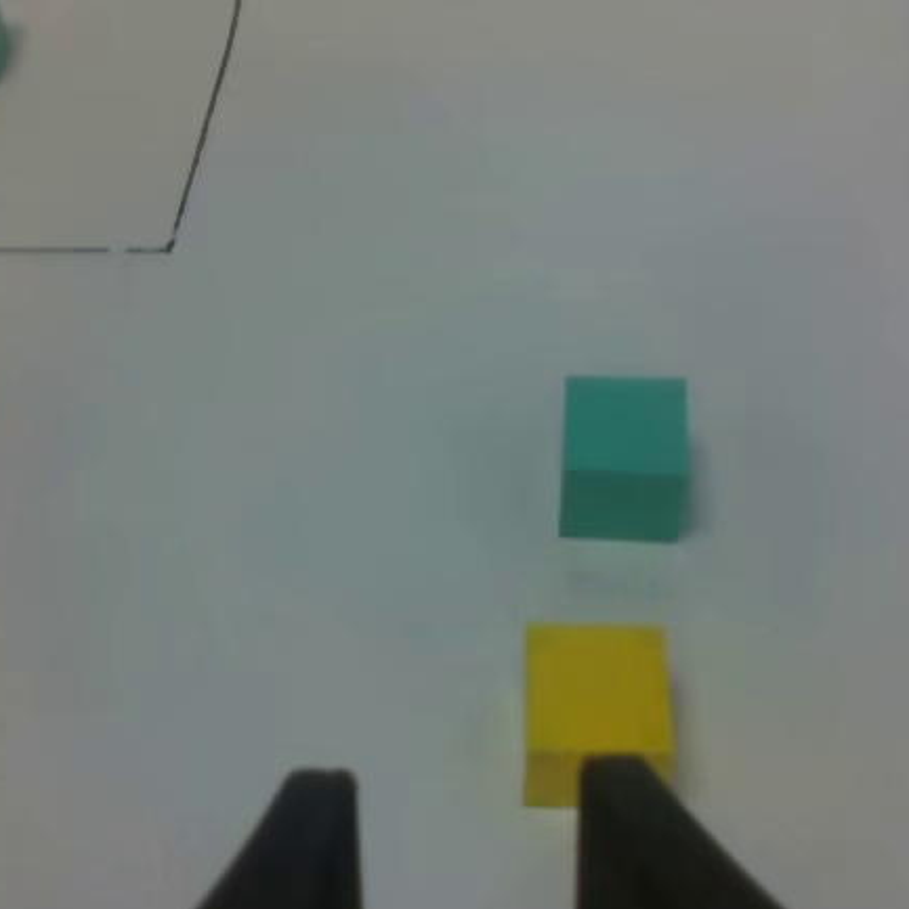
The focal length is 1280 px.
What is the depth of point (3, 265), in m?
0.53
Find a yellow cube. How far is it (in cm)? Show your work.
Pixel: (599, 704)
Edge pixels: (525, 714), (672, 714)
Apparent size = 672 - 525 = 147 px
Actual size ≈ 4.1 cm
Distance = focal length × actual size / apparent size = 1280 × 4.1 / 147 = 35.7 cm
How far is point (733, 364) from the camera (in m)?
0.48
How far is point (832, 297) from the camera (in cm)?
50.0
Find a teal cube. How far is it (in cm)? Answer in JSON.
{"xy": [624, 454], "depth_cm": 40.9}
